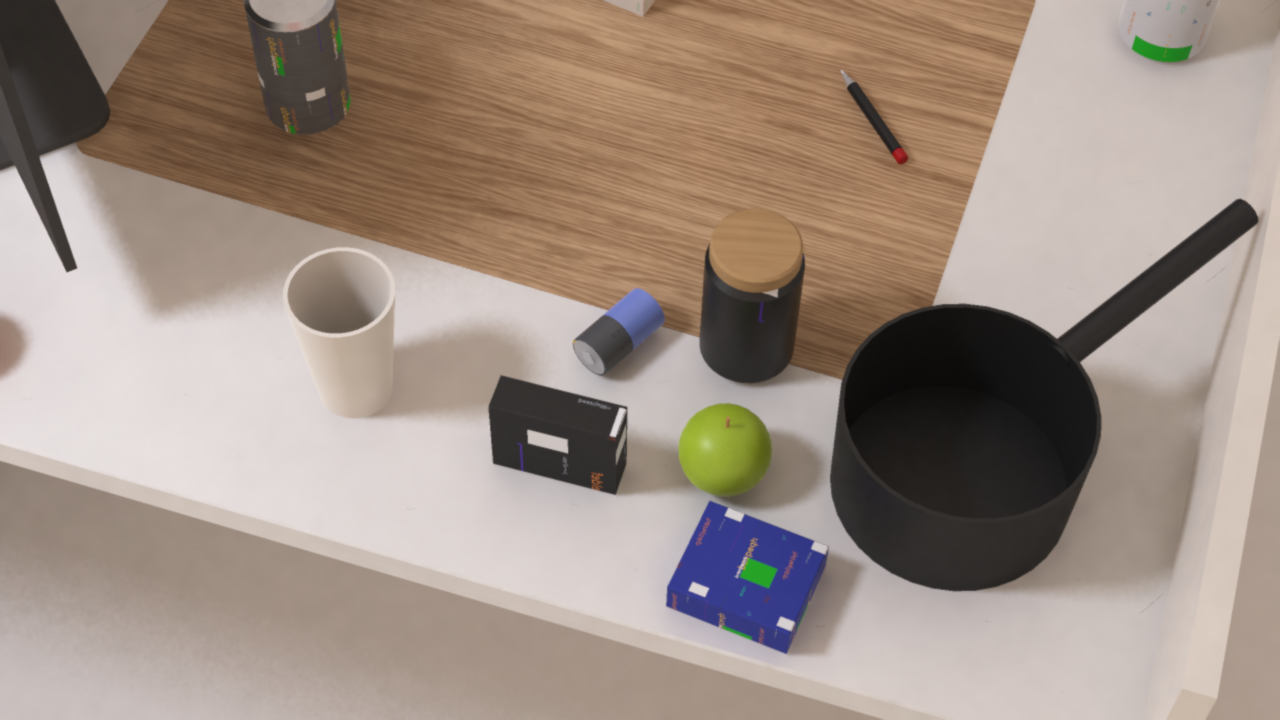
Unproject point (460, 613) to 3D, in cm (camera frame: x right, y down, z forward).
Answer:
(-18.9, 26.8, 219.2)

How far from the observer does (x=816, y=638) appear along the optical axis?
4.452ft

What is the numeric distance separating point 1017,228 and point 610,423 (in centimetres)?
38.4

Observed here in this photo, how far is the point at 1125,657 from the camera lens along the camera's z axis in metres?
1.353

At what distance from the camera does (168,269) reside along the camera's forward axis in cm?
151.9

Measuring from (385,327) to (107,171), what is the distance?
331mm

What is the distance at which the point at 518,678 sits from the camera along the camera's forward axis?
215.0cm

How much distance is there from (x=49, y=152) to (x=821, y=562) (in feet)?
2.218

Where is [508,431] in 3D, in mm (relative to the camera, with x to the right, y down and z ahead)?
(-88, 48, 1387)

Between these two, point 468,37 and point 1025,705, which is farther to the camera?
point 468,37

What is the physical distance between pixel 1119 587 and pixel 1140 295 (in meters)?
0.195

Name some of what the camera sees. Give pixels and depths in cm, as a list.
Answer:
- can (300,63): 152.3 cm
- pen (875,120): 159.9 cm

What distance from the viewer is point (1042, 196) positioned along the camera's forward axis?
1571 mm

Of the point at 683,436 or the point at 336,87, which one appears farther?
the point at 336,87

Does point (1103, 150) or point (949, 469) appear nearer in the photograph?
point (949, 469)

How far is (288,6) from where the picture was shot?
1.503 meters

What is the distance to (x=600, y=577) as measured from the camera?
1.380 metres

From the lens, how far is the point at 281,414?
4.755 feet
